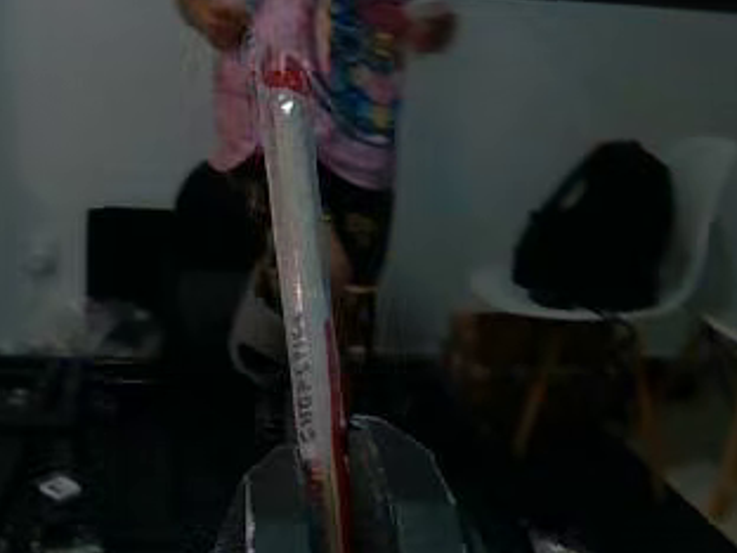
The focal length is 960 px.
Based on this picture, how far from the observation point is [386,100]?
1580mm

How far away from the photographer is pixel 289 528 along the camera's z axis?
0.085m

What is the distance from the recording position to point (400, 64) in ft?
5.206

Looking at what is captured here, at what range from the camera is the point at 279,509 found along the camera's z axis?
8.8cm
